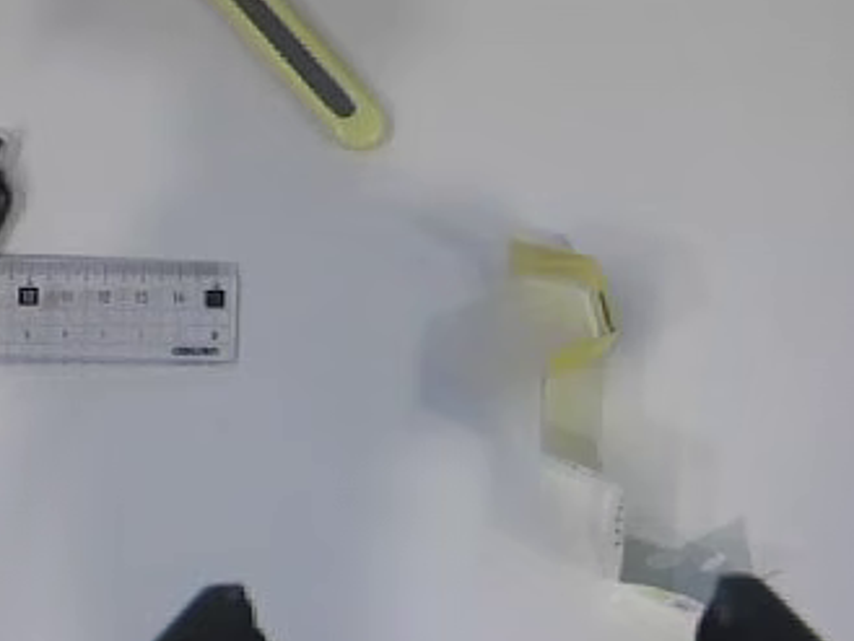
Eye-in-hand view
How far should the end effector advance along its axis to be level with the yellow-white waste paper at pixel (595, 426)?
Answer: 0.215m
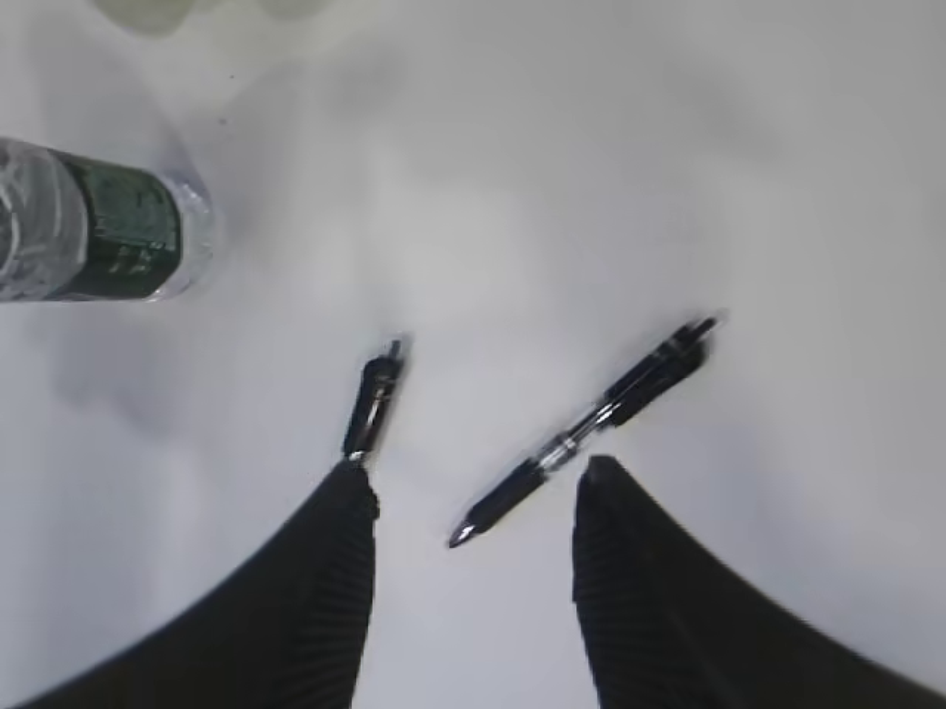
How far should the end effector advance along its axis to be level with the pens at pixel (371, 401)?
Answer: 0.175m
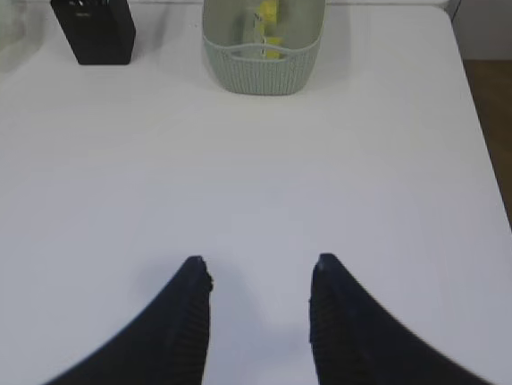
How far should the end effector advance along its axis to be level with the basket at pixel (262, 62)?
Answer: 0.440m
